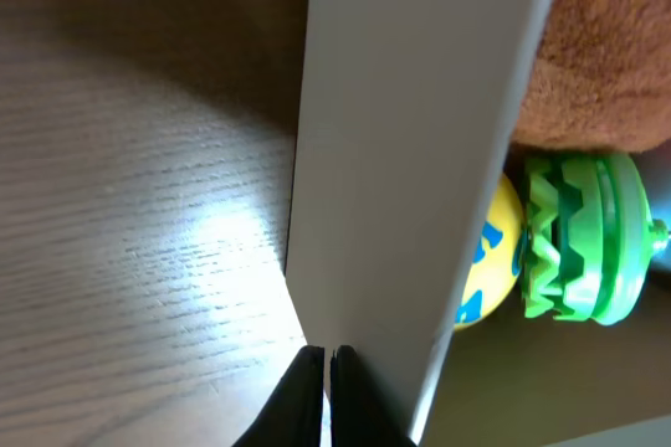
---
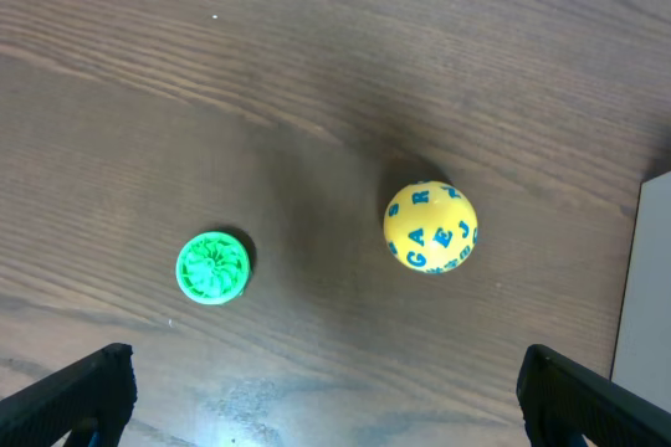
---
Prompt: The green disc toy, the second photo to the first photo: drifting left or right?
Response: right

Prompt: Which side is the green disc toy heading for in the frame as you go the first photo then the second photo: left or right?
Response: left

